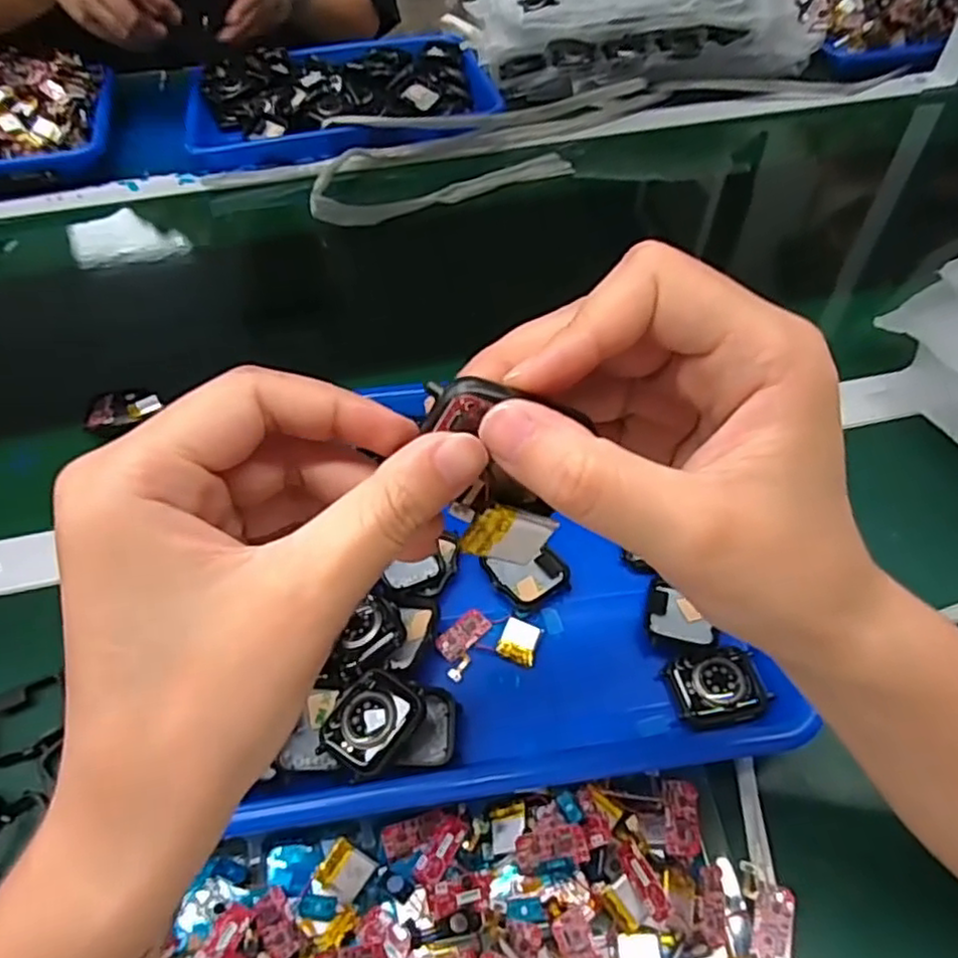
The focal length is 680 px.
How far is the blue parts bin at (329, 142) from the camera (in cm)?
75.2
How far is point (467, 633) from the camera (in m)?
0.348
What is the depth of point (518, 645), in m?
0.344
